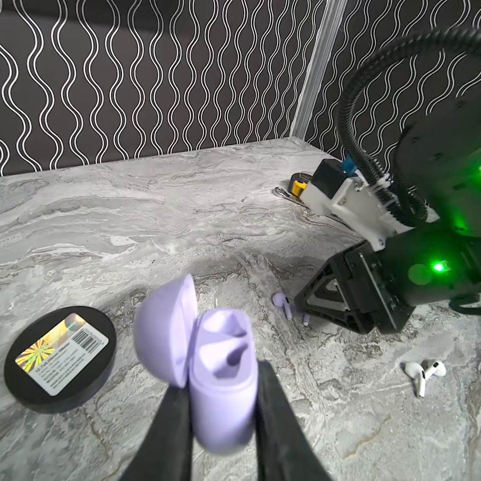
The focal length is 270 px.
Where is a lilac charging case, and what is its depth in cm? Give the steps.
Position in the image: (200, 351)
Edge pixels: (158, 289), (253, 420)
Size in the image = sqrt((253 - 158)^2 + (420 - 289)^2) = 162 px
Physical size ≈ 4.6 cm
Distance = focal length * physical size / size in the image = 270 * 4.6 / 162 = 7.7 cm
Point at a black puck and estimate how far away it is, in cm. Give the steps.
Position in the image: (58, 363)
Edge pixels: (29, 325), (96, 392)
Size in the image = sqrt((96 - 29)^2 + (392 - 325)^2) = 95 px
Physical size ≈ 8.4 cm
Distance = focal length * physical size / size in the image = 270 * 8.4 / 95 = 23.9 cm
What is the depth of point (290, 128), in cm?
91.2
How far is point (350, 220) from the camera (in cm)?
25.9
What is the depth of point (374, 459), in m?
0.226
